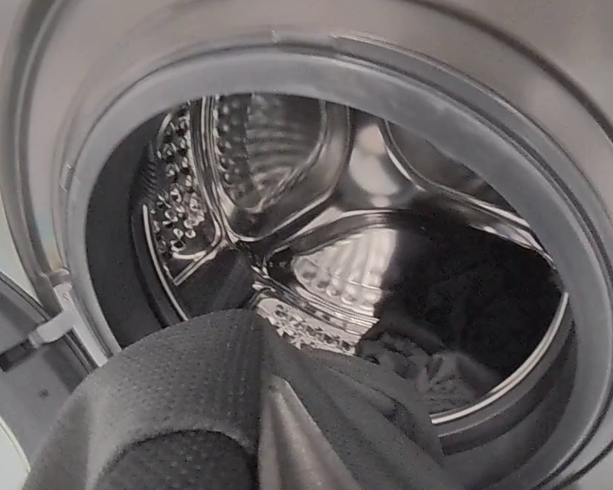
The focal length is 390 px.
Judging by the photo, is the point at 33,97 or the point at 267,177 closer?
the point at 33,97

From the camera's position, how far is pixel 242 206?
532mm

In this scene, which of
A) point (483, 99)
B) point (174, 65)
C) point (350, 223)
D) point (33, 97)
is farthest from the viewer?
point (350, 223)

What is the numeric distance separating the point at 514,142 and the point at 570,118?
0.020 meters

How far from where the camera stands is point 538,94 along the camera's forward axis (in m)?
0.104

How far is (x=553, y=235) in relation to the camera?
0.119 meters

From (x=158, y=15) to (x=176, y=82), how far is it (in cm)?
3.1

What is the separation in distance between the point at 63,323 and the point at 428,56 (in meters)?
0.315

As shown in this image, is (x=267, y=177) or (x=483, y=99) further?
(x=267, y=177)

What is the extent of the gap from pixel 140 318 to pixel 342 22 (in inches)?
11.03

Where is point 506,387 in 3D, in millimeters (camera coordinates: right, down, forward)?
(139, 101, 257)

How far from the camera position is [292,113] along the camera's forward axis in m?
0.435

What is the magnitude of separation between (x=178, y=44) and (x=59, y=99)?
100mm

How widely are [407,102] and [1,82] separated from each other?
230 mm

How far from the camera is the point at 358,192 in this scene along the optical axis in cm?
45.2

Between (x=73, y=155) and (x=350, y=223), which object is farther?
(x=350, y=223)

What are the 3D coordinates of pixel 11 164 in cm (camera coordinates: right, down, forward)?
(-20.6, -5.0, 21.8)

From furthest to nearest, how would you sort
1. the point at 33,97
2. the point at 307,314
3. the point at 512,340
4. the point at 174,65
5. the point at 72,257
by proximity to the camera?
1. the point at 307,314
2. the point at 512,340
3. the point at 72,257
4. the point at 33,97
5. the point at 174,65

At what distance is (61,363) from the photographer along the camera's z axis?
10.92 inches

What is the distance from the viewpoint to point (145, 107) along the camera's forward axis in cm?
14.9

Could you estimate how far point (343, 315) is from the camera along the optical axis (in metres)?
0.577

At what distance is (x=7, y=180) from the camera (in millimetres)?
225

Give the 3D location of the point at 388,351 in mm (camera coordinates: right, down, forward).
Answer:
(87, 112, 410)
